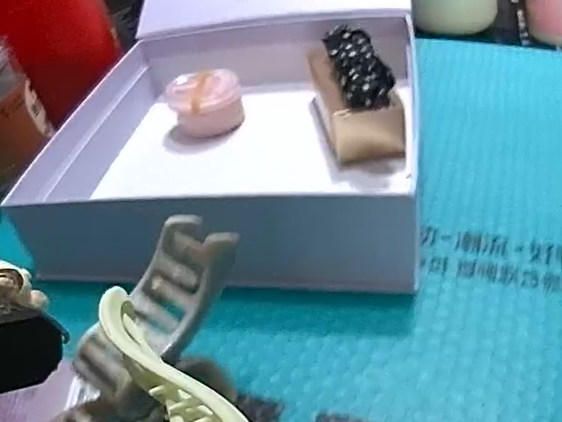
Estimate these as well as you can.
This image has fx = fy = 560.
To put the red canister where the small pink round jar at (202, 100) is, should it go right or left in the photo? right
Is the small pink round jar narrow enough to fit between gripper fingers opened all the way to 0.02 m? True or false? false
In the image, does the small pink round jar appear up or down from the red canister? down
